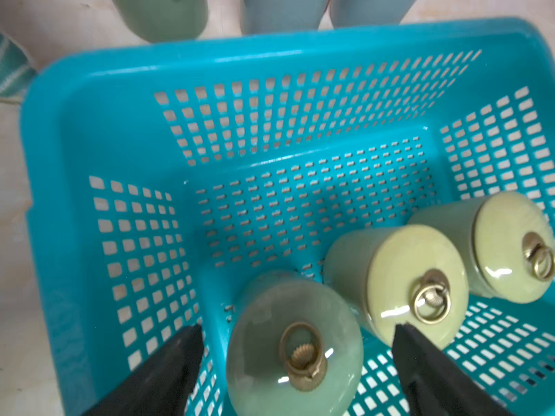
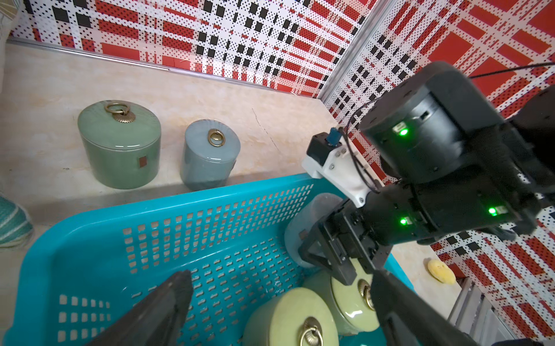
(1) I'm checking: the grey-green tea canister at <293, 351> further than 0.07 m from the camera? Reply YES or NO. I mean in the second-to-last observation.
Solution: YES
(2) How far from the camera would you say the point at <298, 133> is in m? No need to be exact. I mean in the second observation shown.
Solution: 0.58 m
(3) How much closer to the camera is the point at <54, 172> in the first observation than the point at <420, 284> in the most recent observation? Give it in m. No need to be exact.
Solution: 0.33 m
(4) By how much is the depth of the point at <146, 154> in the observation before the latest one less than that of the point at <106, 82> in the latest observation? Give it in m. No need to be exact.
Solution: 0.20 m
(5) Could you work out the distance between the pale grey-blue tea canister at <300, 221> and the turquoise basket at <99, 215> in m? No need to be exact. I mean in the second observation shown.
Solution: 0.22 m
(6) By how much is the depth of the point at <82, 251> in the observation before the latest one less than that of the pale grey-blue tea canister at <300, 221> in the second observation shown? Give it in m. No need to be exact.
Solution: 0.18 m
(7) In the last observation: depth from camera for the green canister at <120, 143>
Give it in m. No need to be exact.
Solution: 0.22 m
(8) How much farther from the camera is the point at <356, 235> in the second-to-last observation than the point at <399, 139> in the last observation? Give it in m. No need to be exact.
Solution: 0.07 m
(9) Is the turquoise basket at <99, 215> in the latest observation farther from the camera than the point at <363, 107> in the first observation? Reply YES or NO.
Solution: NO
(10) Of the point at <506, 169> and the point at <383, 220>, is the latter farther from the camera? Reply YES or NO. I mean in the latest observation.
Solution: YES
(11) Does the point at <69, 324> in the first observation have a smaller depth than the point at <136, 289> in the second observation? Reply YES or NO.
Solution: YES
